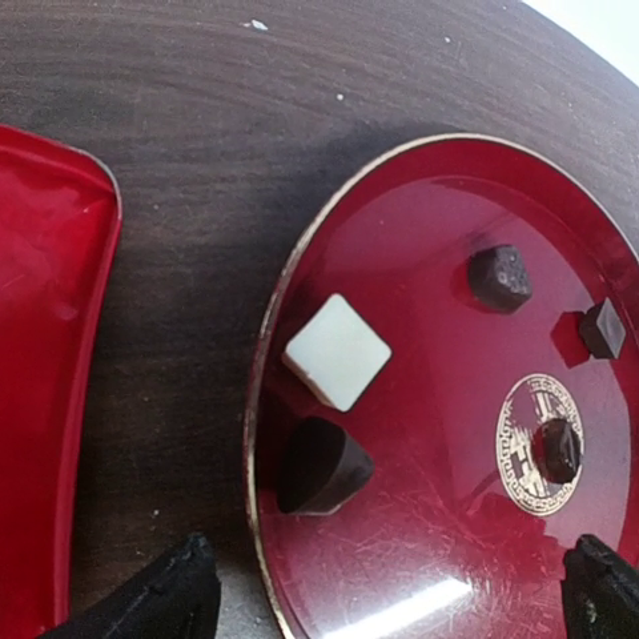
Query: Turn the image upside down: which of the white cube at pixel (x=337, y=352) or the dark wedge would now appear lower?
Result: The white cube.
Query: Picture a shutter sliding up over the image from the bottom. Which gets covered first: the white cube at pixel (x=337, y=352) or the dark wedge?
Result: The dark wedge.
